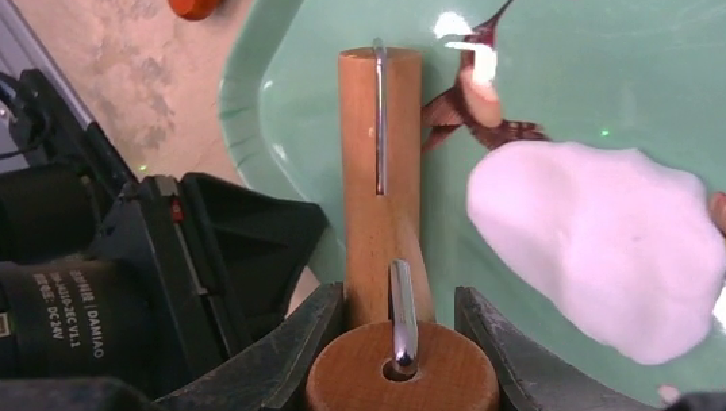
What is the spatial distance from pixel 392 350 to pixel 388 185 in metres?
0.122

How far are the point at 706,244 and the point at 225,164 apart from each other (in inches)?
9.52

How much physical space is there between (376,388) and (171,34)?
293mm

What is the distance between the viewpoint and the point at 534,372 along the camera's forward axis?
0.088 m

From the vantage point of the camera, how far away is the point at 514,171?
0.218m

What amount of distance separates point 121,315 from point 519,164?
0.143 meters

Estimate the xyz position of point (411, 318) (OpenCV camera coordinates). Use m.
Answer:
(0.008, 0.019, 0.098)

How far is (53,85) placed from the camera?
1.383ft

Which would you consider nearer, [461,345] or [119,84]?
[461,345]

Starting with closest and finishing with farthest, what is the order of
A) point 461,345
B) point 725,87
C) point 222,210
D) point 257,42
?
1. point 461,345
2. point 725,87
3. point 222,210
4. point 257,42

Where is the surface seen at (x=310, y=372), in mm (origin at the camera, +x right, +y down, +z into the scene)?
(-8, 25, 90)

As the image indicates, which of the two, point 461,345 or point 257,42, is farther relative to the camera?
point 257,42

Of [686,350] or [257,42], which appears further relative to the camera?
[257,42]

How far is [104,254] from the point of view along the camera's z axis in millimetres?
216

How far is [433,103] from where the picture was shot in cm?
23.3

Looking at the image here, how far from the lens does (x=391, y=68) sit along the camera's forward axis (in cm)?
20.4

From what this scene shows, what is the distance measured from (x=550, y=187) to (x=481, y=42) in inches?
2.32

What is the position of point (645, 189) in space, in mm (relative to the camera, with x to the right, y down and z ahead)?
(94, -5, 188)

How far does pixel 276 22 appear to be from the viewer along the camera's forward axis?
0.268 m

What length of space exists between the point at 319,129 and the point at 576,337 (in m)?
0.145

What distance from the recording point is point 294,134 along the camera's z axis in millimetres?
289

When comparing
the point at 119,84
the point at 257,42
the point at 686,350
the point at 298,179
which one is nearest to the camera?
the point at 686,350

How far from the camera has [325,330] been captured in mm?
115
